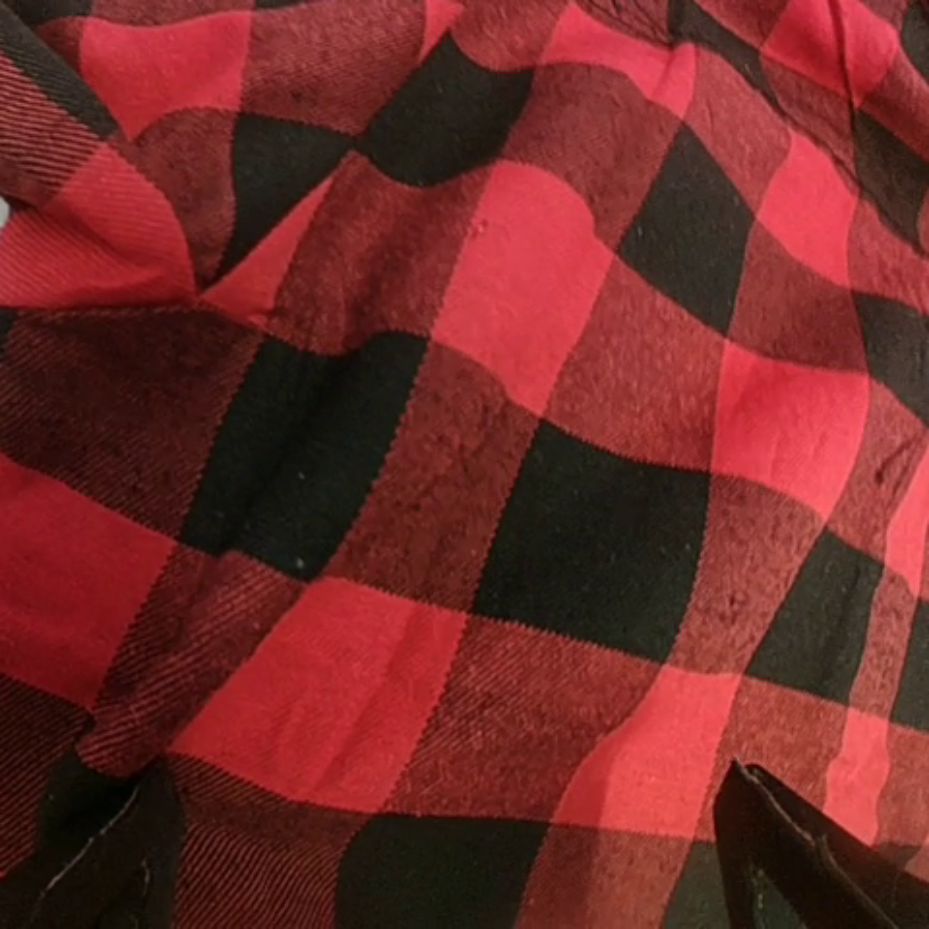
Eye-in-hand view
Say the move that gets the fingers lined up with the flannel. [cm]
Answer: right: 0.9 centimeters; up: 4.8 centimeters
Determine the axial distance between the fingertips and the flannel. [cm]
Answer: 4.7 centimeters
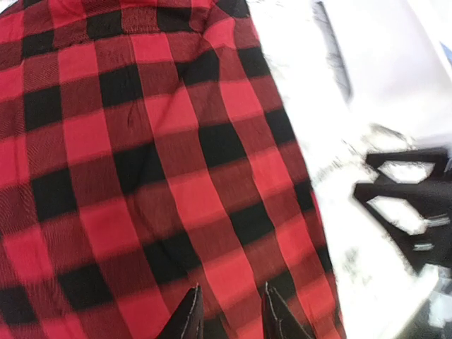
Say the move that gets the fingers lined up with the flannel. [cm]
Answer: left: 5.9 centimeters; up: 1.0 centimeters
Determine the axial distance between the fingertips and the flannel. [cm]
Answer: 9.4 centimeters
